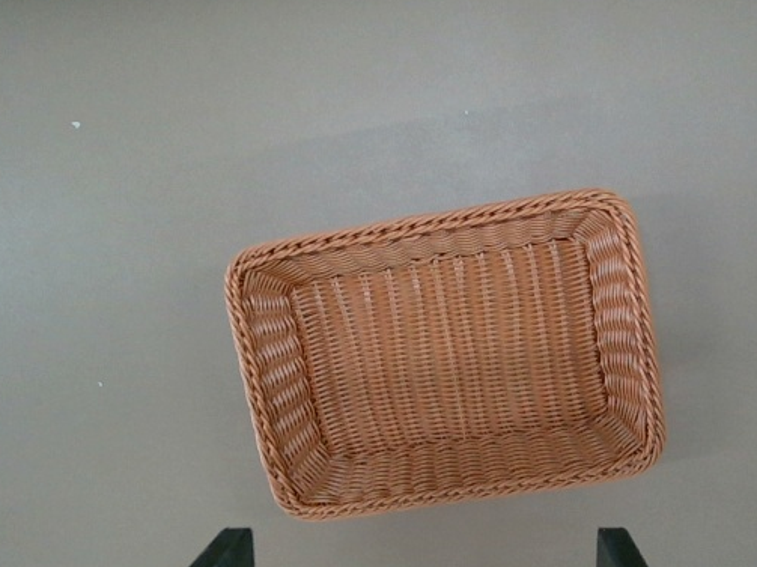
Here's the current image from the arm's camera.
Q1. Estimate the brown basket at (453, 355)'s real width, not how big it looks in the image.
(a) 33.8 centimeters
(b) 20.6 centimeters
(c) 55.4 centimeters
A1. (a) 33.8 centimeters

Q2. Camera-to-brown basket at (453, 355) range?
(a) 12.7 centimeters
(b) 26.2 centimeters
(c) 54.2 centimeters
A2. (c) 54.2 centimeters

